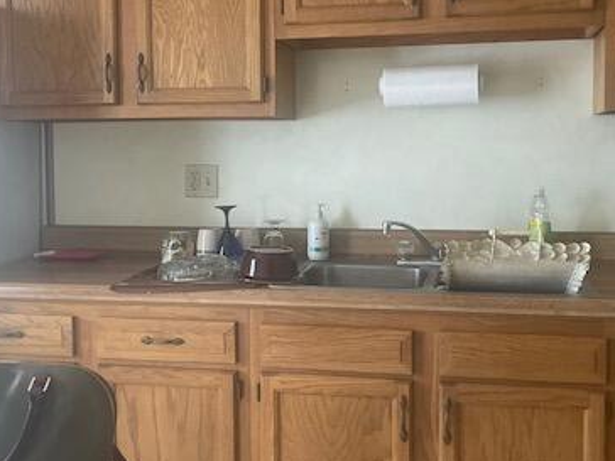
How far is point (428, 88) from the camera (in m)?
2.322
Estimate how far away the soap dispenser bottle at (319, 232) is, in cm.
243.8
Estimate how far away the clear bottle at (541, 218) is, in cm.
234.0
